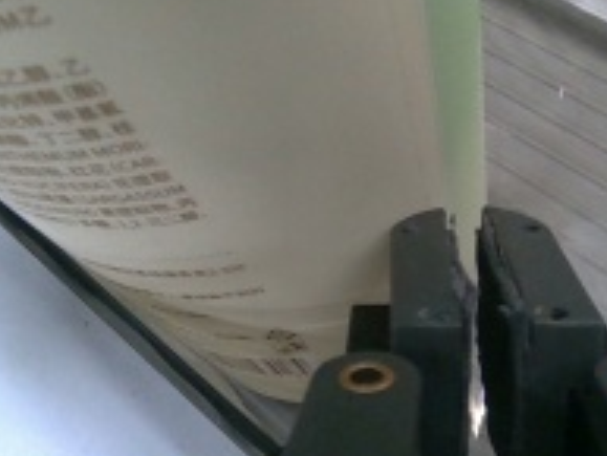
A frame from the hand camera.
The point at <259, 448> and the point at <542, 14>: which is further from the camera?

the point at <542, 14>

Give me the range from the camera to the point at <77, 338>.

19.0 centimetres

Estimate the distance between the camera and the point at <548, 99>.

18.7 centimetres

